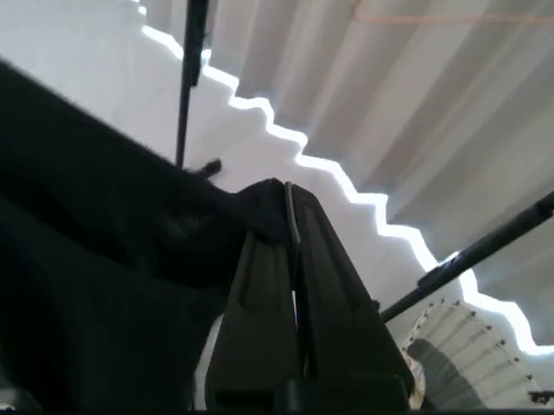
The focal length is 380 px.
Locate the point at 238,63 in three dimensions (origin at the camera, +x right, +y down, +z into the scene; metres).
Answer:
(-0.168, -0.623, 1.600)

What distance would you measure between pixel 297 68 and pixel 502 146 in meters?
0.736

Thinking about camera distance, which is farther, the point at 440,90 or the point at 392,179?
the point at 392,179

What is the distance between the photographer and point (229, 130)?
147.4 cm

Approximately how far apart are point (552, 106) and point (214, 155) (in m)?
1.017

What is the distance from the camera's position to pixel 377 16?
1109 mm

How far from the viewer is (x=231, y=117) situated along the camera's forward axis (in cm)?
151.9

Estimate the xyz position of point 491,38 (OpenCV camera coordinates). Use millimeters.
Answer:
(534, -423, 952)

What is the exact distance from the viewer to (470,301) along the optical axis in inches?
52.67

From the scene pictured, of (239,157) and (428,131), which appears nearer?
(428,131)

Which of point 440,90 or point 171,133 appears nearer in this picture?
point 440,90

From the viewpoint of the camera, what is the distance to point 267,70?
1.544m

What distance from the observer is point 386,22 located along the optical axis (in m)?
1.100

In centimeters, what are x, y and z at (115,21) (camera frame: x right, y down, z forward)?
(-73.4, -85.1, 163.9)

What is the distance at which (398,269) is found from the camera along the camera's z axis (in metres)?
1.335

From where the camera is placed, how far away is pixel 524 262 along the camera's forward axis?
1.195 metres

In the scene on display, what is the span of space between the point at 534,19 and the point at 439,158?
43.0 cm

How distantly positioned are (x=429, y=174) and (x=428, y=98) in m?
0.253

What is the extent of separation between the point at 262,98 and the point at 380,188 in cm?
63.3

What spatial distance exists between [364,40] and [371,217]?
2.032ft

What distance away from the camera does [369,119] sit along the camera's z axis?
1301mm

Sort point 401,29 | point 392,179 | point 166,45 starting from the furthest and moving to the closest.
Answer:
point 166,45 > point 392,179 > point 401,29

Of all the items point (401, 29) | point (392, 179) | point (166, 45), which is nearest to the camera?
point (401, 29)
